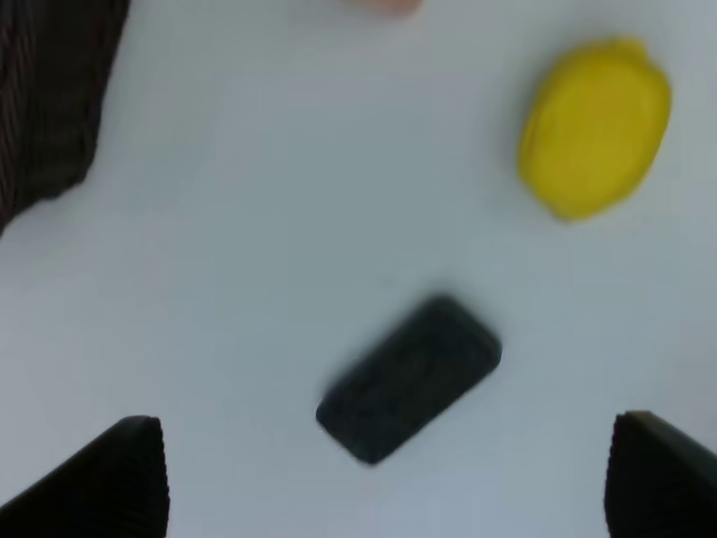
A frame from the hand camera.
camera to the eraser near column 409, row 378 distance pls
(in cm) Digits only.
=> 37.9
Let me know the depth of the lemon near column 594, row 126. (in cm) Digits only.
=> 28.9
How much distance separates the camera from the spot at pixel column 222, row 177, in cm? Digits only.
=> 39.6
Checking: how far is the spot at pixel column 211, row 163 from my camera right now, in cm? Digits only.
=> 39.6
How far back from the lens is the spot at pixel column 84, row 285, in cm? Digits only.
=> 44.1
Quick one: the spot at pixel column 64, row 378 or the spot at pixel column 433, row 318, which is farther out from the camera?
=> spot at pixel column 64, row 378
